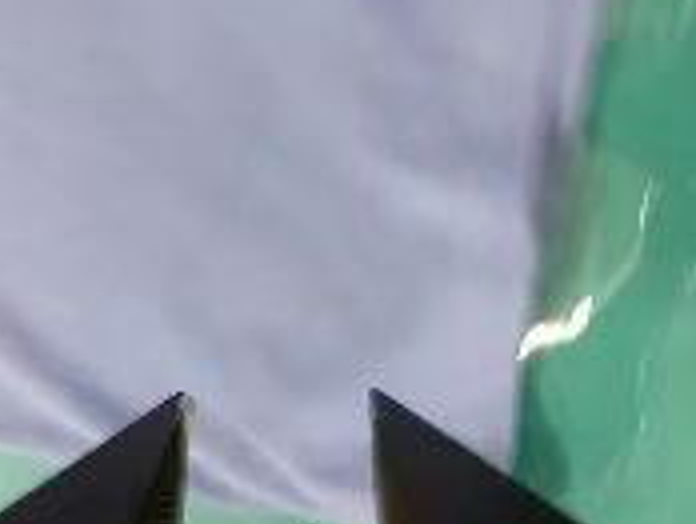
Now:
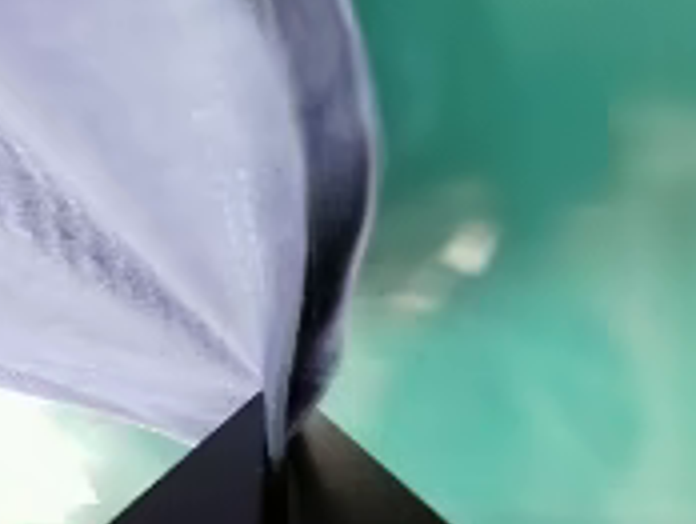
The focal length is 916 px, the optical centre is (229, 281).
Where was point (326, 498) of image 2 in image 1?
on the gripper
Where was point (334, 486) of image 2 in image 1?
on the gripper
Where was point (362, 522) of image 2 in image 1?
on the gripper
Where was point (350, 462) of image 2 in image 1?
on the gripper
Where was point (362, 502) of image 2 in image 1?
on the gripper
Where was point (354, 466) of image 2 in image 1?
on the gripper
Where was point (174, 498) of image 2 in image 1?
on the gripper
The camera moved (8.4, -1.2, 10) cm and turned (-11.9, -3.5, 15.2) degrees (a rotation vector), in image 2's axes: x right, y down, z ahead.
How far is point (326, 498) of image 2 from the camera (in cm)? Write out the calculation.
In image 1: it moves with the camera, so can't triangulate
Depth ≈ 12.1 cm
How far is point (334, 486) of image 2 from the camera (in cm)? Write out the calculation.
In image 1: it moves with the camera, so can't triangulate
Depth ≈ 12.5 cm
